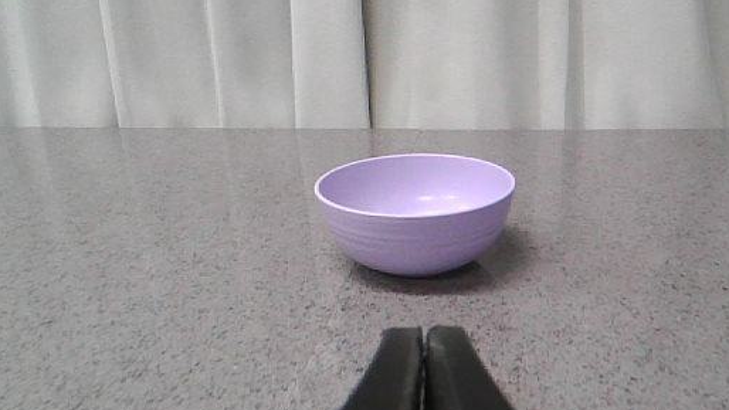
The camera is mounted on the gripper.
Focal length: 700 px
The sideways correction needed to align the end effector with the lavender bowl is 4 millimetres to the left.
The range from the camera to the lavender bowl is 522 millimetres.
